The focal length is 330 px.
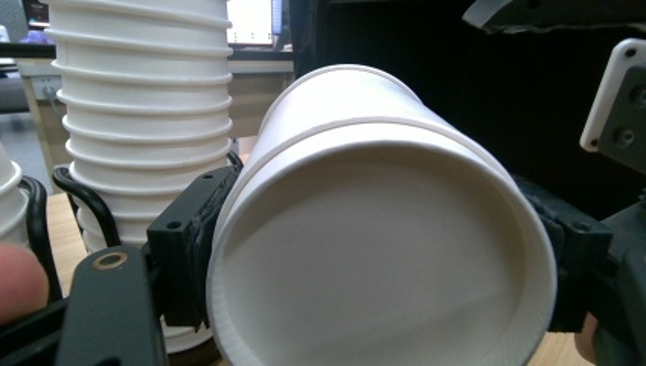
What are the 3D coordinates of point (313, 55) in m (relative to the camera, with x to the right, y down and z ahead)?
(-0.045, -0.598, 1.551)

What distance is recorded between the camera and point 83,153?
164 mm

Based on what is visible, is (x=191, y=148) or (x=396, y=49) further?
(x=396, y=49)

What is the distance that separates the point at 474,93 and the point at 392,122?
1117 mm

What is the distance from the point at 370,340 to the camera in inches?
2.87

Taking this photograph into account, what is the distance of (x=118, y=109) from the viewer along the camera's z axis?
0.151 meters

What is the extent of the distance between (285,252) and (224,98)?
14.5 centimetres

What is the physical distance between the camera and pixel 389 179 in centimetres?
6.3

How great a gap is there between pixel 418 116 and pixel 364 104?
13mm

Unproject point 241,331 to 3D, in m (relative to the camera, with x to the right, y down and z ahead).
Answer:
(-0.018, 0.033, 0.073)

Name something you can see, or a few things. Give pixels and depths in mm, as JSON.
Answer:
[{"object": "cup", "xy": [381, 252], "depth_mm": 67}]

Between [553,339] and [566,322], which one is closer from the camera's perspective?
[566,322]

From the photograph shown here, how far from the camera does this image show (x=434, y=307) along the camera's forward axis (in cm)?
7.1

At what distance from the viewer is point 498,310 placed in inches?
2.79

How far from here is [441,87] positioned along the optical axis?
3.830 ft

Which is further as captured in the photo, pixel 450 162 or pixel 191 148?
pixel 191 148

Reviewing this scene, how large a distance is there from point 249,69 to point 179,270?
5.935 ft

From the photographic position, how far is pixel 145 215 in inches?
6.73
